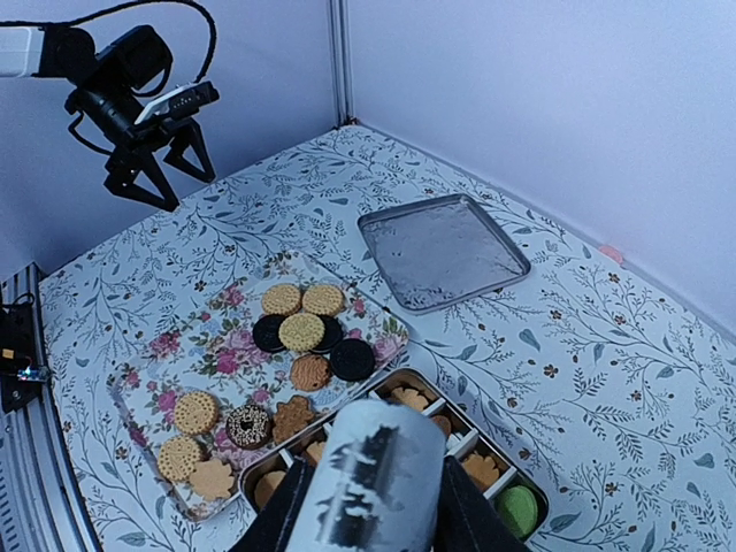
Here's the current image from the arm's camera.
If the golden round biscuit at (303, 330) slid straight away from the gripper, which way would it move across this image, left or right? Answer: left
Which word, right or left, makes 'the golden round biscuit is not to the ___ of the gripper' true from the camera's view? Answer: right
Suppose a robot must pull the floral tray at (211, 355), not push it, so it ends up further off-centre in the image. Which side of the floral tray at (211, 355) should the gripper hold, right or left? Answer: left
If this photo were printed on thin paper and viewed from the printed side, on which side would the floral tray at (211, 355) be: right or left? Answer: left
